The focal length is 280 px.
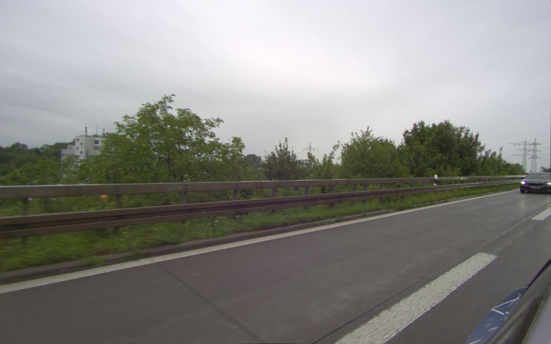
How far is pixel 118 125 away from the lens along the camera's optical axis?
1022 cm

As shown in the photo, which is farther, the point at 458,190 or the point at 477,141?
the point at 477,141

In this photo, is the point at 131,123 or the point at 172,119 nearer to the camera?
the point at 131,123

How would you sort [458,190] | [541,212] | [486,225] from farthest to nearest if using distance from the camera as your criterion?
[458,190] → [541,212] → [486,225]

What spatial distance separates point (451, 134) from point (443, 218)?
76.1ft

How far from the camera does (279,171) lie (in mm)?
20686

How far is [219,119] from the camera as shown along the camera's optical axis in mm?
12928

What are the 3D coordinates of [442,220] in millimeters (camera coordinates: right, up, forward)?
(5072, -1496, 8490)

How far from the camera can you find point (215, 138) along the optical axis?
1322 centimetres

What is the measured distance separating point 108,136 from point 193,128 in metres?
3.10

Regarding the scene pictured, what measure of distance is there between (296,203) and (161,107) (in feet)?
19.3

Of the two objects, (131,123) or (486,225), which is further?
(131,123)

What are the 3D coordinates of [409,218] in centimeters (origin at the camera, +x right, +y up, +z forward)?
(421, -148, 869)

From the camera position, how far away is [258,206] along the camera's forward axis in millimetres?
7106

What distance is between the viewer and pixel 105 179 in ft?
31.7

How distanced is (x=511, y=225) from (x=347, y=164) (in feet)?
45.6

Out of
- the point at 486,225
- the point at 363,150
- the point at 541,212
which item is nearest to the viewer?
the point at 486,225

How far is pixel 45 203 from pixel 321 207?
25.4 ft

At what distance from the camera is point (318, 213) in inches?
320

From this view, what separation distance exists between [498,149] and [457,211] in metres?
40.3

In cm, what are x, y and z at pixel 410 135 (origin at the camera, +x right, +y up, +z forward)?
(1694, 388, 3475)

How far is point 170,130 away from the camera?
1109 centimetres

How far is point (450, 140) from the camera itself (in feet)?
91.3
